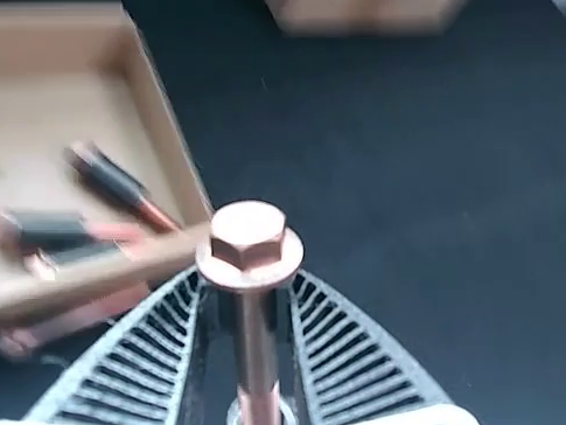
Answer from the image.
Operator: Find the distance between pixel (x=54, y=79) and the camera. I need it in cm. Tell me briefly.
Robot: The camera sees pixel (x=54, y=79) at a depth of 31.7 cm.
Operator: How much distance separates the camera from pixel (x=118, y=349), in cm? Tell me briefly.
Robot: Measured from the camera, pixel (x=118, y=349) is 9.9 cm away.
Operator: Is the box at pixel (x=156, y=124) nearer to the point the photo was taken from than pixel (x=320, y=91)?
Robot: Yes.
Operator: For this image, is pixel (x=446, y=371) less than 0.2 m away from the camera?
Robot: No.
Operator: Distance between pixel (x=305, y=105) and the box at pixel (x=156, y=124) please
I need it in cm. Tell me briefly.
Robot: The 3D distance between pixel (x=305, y=105) and the box at pixel (x=156, y=124) comes to 12.7 cm.
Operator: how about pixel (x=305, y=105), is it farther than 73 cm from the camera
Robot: No.
